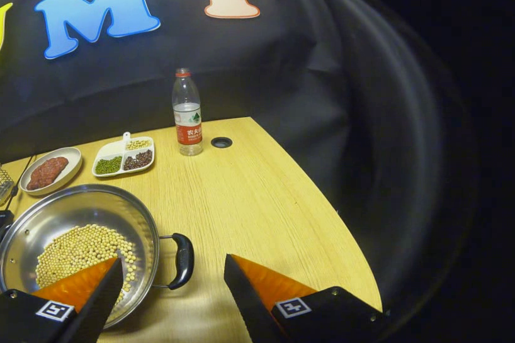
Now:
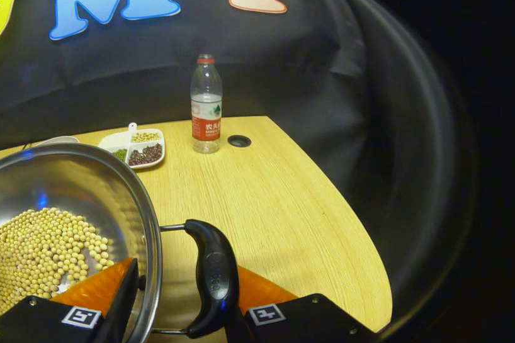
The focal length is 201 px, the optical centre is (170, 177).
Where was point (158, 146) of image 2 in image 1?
[148, 152]
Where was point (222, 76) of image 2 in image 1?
[199, 86]
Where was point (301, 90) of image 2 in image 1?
[280, 90]
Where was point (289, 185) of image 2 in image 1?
[264, 179]
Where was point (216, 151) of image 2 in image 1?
[200, 153]
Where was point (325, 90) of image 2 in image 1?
[304, 87]
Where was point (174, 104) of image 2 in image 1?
[162, 113]
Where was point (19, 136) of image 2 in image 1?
[25, 148]
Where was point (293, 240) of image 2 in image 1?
[265, 226]
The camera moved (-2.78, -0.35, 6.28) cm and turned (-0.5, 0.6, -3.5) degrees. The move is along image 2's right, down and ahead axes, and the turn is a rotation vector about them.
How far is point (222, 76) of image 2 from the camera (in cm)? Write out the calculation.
Match in image 1: (199, 86)
Lens distortion: too large to triangulate
Depth: about 45.5 cm
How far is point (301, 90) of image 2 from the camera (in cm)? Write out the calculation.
Match in image 1: (280, 90)
Lens distortion: too large to triangulate
Depth: about 46.2 cm
